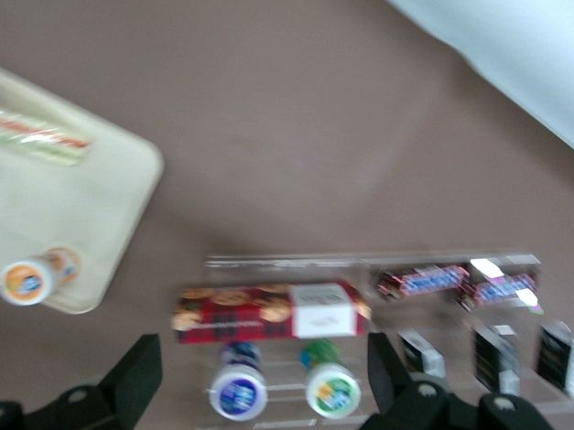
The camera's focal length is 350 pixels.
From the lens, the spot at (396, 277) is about 51.3 cm away.
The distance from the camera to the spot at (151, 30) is 48.1 cm.
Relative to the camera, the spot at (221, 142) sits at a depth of 50.7 cm.
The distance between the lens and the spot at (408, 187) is 54.5 cm.
